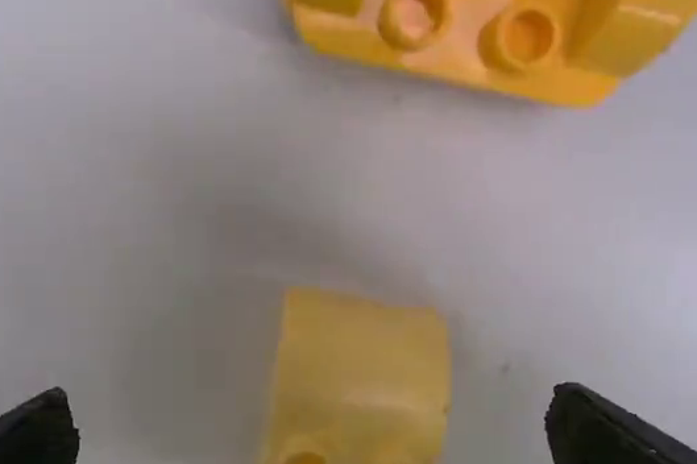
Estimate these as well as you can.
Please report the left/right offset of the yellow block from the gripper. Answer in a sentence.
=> The off-center distance of the yellow block from the gripper centerline is 8 mm right.
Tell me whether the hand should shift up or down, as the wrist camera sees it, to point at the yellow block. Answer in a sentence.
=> To point right at the yellow block, the image-frame shift for the gripper is up.
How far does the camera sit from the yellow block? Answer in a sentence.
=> The distance from the camera to the yellow block is 84 mm.
